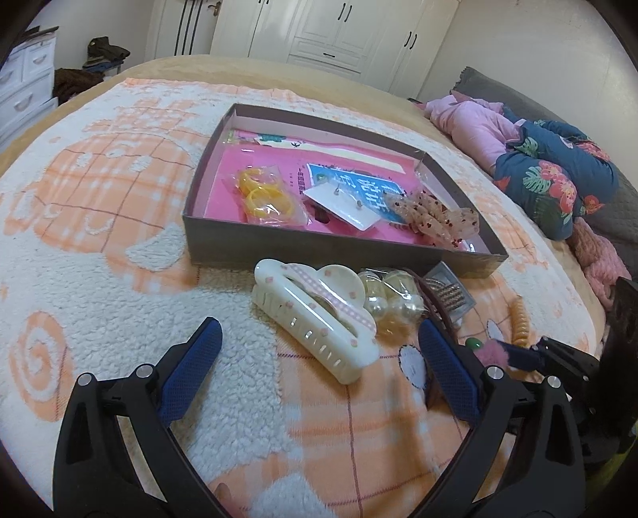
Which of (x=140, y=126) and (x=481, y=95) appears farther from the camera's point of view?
(x=481, y=95)

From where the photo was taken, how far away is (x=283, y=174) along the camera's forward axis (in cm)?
23.2

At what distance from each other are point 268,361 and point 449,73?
2.981 meters

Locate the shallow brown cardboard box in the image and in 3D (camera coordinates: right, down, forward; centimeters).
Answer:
(319, 249), at (0.1, -0.3, 14.5)

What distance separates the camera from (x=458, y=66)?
1.671 meters

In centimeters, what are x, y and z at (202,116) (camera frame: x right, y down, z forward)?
(-16.8, -19.9, 28.6)

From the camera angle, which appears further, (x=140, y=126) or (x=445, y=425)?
(x=140, y=126)

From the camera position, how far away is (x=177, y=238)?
0.487 feet

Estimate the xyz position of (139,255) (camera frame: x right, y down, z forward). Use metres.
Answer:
(-0.116, 0.001, 0.128)

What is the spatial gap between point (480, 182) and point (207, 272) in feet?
2.063

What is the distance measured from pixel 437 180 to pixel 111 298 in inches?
15.61

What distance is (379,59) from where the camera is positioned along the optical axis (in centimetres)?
197.0

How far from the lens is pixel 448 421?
0.110m

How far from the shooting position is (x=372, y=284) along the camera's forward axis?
14.0 centimetres

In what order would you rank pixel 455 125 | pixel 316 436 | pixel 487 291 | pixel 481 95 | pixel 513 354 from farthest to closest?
pixel 481 95, pixel 455 125, pixel 487 291, pixel 513 354, pixel 316 436

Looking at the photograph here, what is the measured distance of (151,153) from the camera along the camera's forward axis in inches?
7.67

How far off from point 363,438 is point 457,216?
215 mm

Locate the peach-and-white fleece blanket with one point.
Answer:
(100, 247)

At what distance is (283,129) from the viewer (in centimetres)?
29.3
